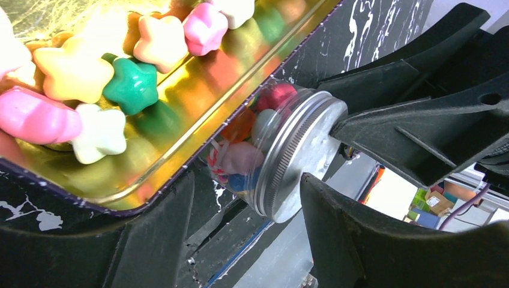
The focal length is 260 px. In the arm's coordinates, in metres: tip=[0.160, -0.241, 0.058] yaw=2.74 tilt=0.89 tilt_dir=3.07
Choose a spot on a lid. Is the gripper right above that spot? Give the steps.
Lid: pixel (302, 153)
Spot straight below the gripper: (245, 177)
Gap right in the image ≈ 0.018 m
Gap up in the image ≈ 0.020 m
Image right, in the arm's axes = (cos(yaw), sin(yaw)) = (cos(2.74), sin(2.74)) = (-0.920, 0.391)
Image up, in the arm's axes = (-sin(yaw), cos(yaw)) = (-0.391, -0.920)
Move = gap right × image right + gap up × image up = 0.018 × (-0.920, 0.391) + 0.020 × (-0.391, -0.920) = (-0.024, -0.011) m
New position = tip + move = (0.160, -0.241) + (-0.024, -0.011) = (0.136, -0.252) m
Length of the move = √((-0.024)² + (-0.011)²) = 0.026 m
Lined up (within 0.02 m)? 0.026 ≥ 0.02, so no
